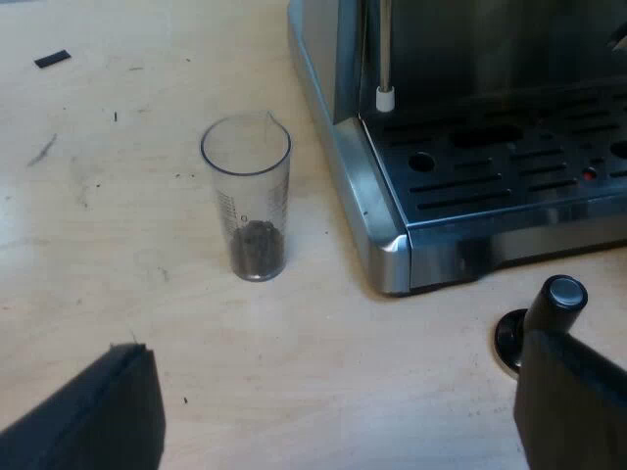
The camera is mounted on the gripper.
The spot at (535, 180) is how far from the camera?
0.409 meters
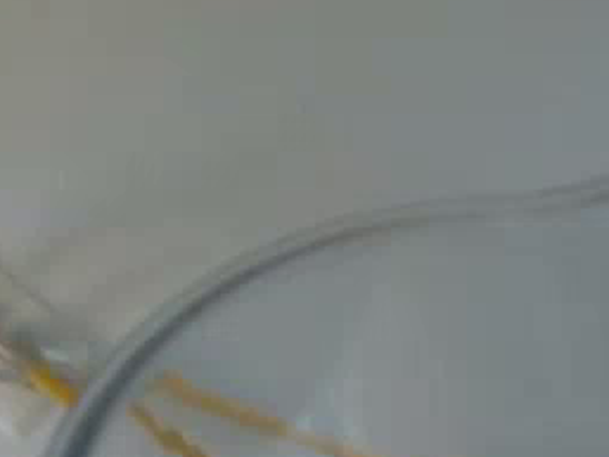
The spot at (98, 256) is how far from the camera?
0.981 meters
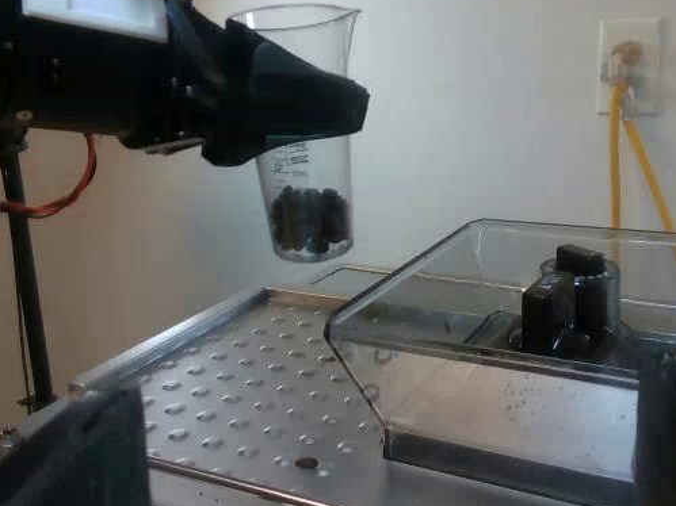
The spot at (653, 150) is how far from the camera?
1.094 meters
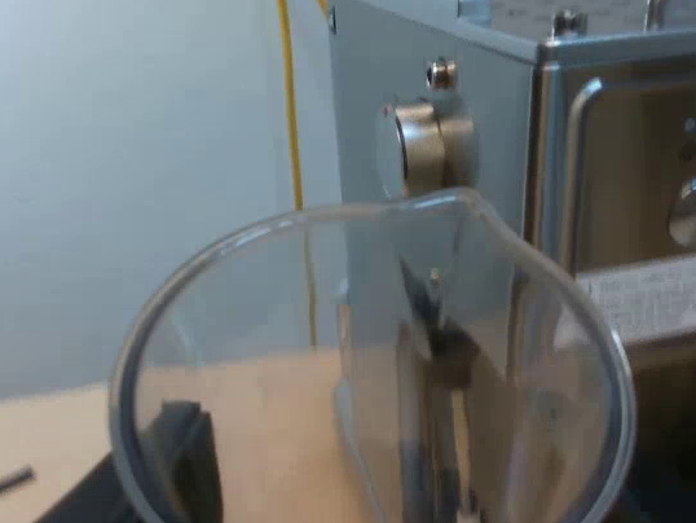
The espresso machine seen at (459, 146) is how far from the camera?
0.247 meters
